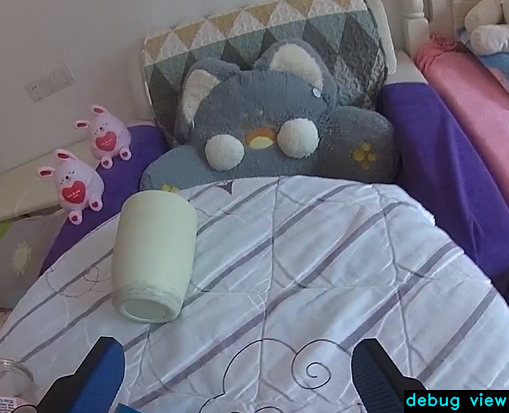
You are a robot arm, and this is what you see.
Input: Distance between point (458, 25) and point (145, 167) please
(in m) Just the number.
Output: 1.018
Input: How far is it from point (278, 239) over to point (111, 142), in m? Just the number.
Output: 0.679
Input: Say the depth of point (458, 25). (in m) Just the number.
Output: 0.840
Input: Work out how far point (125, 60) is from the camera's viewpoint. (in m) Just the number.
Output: 1.114
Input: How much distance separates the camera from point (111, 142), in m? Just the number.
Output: 0.849
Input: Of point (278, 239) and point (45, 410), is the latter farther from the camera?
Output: no
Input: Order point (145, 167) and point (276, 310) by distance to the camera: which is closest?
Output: point (276, 310)
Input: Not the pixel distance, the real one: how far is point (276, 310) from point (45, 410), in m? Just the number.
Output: 0.224
